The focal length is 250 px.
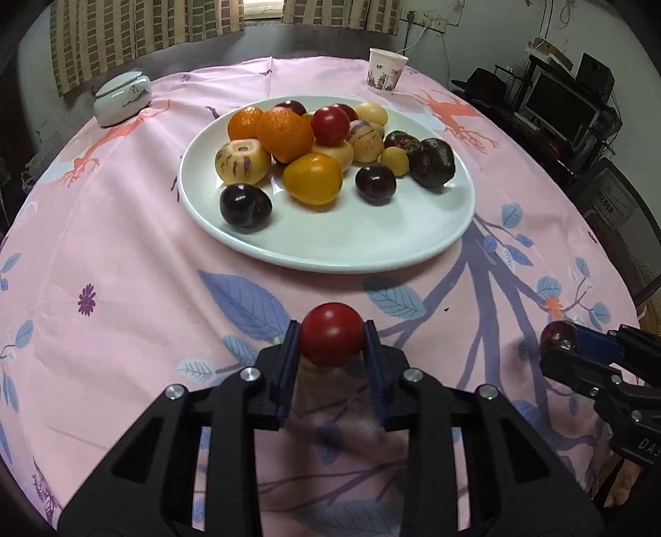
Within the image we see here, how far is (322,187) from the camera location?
16.9cm

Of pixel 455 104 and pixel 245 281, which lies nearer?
pixel 245 281

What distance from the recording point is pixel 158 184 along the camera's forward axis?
0.199m

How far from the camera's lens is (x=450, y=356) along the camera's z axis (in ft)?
0.455

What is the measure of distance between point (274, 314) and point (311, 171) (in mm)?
96

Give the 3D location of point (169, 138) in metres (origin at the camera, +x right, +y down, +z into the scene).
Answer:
(-0.202, -0.155, 0.243)

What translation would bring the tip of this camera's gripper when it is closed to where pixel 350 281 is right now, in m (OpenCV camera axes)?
(0.013, -0.022, 0.031)

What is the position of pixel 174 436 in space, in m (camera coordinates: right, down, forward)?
(-0.041, 0.046, 0.046)

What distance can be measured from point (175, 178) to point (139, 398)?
185 mm

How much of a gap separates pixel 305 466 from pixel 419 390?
0.255 feet

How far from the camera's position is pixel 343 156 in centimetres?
19.2

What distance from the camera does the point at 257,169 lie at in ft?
0.584

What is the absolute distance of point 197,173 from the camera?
0.179 meters

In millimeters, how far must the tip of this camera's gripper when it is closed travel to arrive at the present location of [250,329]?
46

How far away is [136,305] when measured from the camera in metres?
0.133

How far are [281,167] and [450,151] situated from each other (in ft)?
0.495

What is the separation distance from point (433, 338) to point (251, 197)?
14.4 cm

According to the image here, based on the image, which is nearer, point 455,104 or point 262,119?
point 262,119

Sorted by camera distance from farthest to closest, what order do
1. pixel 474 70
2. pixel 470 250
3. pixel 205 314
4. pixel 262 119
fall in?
pixel 474 70
pixel 470 250
pixel 262 119
pixel 205 314

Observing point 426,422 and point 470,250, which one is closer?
point 426,422

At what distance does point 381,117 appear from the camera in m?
0.244

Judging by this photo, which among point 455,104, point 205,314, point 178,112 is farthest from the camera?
point 455,104

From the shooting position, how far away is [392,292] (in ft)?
0.531

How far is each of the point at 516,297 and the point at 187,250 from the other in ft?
0.844

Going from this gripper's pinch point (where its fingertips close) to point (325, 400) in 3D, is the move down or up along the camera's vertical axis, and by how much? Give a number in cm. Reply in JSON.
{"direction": "down", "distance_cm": 3.7}

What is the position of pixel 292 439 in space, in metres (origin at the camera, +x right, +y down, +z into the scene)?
(-0.019, 0.090, 0.105)

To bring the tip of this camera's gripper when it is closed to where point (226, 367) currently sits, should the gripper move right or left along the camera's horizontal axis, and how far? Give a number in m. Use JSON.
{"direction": "left", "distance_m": 0.057}
